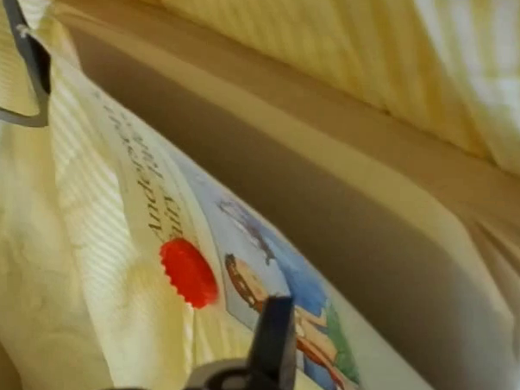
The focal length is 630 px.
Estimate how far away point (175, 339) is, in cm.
40.6
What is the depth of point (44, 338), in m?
1.077
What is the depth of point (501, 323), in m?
0.146
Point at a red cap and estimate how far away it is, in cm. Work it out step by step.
Position in the image: (185, 267)
Edge pixels: (171, 241), (207, 304)
Size in the image = √((207 - 171)² + (304 - 241)²) = 73 px
Real size ≈ 3.0 cm
Depth = focal length · real size / size in the image = 630 · 3.0 / 73 = 25.9 cm
